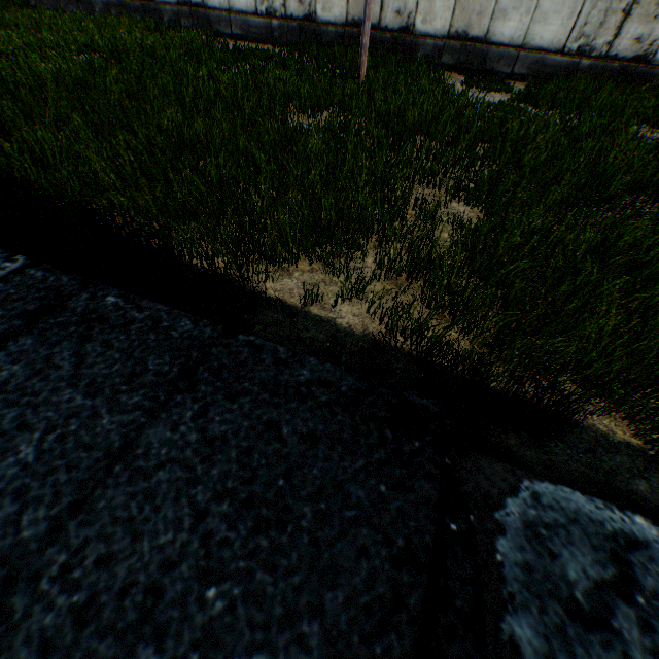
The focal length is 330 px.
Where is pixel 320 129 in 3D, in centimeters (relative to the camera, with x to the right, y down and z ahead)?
(-19, -430, 707)

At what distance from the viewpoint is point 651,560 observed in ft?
6.97

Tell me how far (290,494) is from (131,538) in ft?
2.75

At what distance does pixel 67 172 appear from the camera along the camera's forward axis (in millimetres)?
4719

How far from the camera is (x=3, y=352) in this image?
7.91 feet

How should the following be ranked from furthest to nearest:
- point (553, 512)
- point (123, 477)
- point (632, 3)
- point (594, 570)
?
1. point (632, 3)
2. point (553, 512)
3. point (594, 570)
4. point (123, 477)

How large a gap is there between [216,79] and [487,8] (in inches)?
360

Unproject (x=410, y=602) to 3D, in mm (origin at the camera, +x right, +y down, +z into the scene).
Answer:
(391, 1322, 1594)

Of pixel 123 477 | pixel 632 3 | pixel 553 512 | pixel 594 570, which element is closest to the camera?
pixel 123 477

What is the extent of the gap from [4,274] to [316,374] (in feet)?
9.78

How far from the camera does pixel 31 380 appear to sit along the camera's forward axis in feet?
7.47

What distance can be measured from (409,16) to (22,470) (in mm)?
15496

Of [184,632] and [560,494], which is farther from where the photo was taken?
[560,494]

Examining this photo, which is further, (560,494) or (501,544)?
(560,494)

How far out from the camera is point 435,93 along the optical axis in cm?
910

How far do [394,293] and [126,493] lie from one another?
323 cm

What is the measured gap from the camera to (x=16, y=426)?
2061 mm

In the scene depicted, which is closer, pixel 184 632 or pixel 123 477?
pixel 184 632

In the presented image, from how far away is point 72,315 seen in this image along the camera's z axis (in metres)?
2.68

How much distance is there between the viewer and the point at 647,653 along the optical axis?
5.72 feet

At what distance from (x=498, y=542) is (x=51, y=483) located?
2.70 meters

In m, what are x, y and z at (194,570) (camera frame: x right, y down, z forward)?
(-0.67, 1.20, 1.63)

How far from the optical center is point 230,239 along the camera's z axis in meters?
4.35
